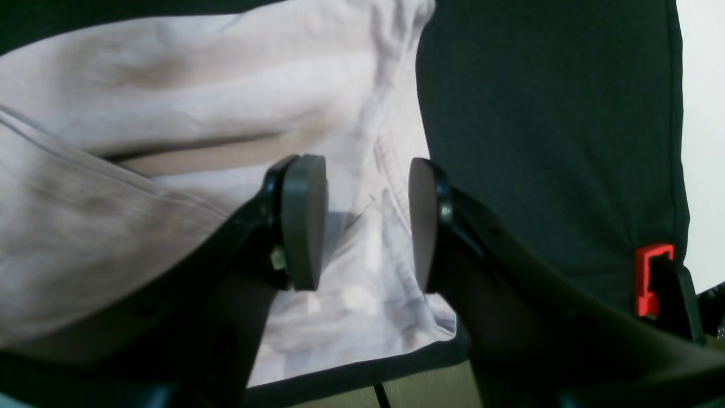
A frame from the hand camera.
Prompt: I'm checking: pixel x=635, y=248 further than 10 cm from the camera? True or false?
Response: true

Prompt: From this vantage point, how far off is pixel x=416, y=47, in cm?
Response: approx. 17.2 cm

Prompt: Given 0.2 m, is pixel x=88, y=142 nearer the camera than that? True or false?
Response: true

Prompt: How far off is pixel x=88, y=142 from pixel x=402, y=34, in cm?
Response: approx. 15.0 cm

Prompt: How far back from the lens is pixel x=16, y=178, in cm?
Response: approx. 12.5 cm

